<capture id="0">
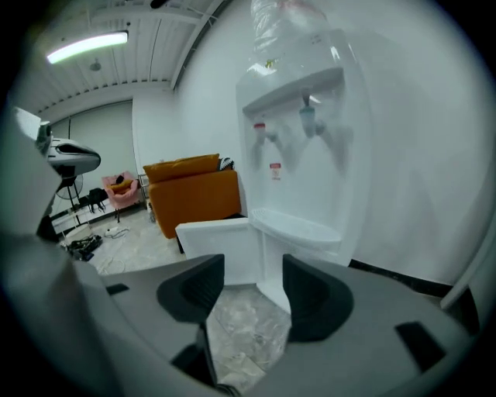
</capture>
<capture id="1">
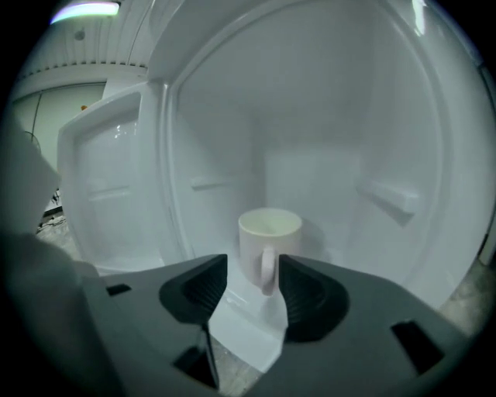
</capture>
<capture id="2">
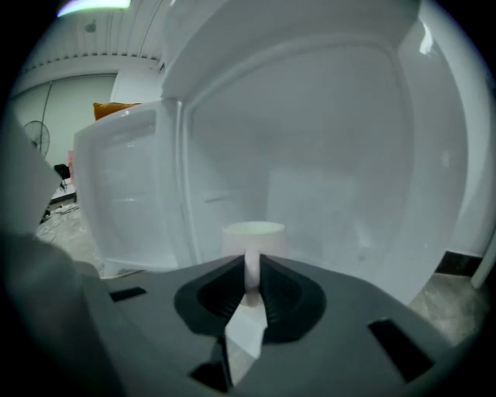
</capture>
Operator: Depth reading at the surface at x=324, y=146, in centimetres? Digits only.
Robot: 17.3
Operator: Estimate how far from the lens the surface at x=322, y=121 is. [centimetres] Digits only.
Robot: 16.3
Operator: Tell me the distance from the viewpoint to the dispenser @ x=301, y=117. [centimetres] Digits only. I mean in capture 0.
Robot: 15.6
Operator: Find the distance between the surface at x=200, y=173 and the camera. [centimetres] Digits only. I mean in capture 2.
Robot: 18.2
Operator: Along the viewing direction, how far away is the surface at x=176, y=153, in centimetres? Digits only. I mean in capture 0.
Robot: 227.3
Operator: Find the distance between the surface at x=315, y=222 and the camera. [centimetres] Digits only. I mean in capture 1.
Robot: 19.0
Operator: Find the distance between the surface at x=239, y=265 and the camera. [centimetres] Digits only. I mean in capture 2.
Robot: 9.4
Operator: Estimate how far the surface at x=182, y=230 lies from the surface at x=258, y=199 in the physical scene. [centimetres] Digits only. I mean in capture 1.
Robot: 14.6
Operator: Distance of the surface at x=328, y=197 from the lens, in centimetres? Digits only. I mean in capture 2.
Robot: 18.4
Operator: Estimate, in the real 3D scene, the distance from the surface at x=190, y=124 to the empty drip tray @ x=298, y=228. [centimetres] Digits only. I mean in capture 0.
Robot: 212.5
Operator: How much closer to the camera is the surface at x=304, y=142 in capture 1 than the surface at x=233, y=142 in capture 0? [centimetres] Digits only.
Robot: 74.6
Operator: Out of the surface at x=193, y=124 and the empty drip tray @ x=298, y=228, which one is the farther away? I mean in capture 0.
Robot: surface at x=193, y=124
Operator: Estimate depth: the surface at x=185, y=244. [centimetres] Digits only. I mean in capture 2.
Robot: 20.4
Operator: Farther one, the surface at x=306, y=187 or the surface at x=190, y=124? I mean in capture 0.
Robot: surface at x=190, y=124
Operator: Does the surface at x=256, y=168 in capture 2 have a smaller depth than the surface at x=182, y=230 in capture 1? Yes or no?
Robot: No.
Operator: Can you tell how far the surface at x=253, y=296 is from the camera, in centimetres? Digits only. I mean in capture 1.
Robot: 14.8
